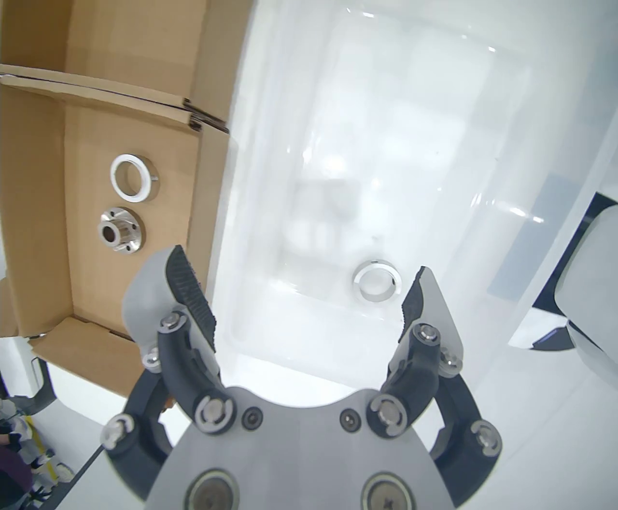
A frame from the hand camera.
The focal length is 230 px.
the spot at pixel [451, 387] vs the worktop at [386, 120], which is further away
worktop at [386, 120]
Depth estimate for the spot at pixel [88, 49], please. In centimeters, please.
21.1
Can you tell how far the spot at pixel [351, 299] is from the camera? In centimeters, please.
25.8
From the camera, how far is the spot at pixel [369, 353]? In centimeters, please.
27.5
